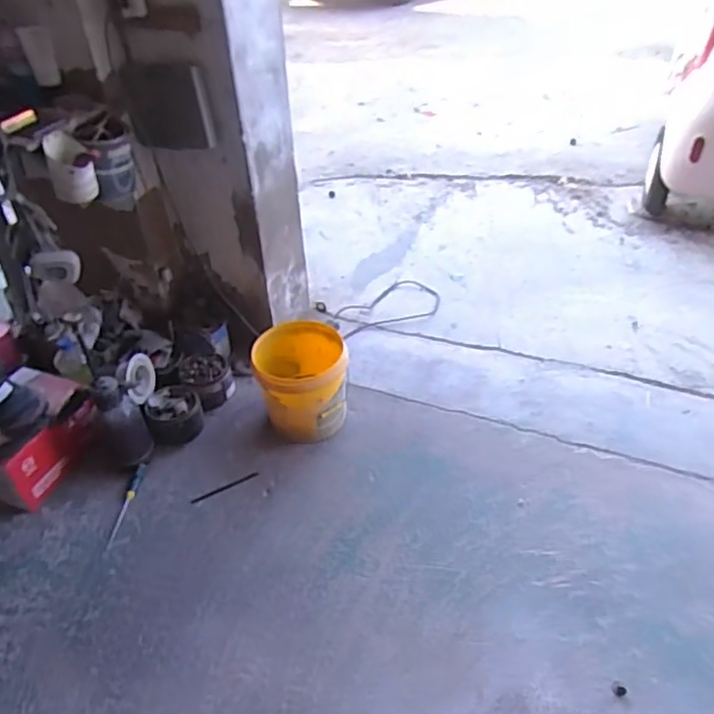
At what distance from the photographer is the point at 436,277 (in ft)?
8.081

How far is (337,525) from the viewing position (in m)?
1.513

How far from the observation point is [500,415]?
5.802ft

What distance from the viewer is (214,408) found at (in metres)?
1.832

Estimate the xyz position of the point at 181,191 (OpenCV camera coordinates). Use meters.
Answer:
(-0.502, -0.471, 1.729)

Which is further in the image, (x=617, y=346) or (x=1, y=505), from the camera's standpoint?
(x=617, y=346)

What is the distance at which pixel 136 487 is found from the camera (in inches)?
64.00

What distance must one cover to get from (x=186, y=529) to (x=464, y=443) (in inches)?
30.57

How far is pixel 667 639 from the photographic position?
1.270 m

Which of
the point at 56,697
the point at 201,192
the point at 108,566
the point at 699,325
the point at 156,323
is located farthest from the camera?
the point at 699,325

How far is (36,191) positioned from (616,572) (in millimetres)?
1811

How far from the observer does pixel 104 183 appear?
4.938 feet

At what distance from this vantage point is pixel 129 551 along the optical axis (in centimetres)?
149.6

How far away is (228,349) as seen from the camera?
6.570 ft

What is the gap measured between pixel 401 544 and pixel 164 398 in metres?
0.825

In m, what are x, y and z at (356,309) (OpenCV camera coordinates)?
(-0.004, -0.181, 2.311)

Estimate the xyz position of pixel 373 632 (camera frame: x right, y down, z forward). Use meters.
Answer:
(0.035, 0.594, 1.307)

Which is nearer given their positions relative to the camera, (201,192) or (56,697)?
(56,697)

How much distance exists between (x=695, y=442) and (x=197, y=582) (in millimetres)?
1354

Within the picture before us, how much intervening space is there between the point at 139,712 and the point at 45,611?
14.31 inches

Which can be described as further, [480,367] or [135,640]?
[480,367]

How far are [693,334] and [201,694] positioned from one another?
192.4 cm

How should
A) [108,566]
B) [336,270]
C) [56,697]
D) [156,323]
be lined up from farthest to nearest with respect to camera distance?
1. [336,270]
2. [156,323]
3. [108,566]
4. [56,697]
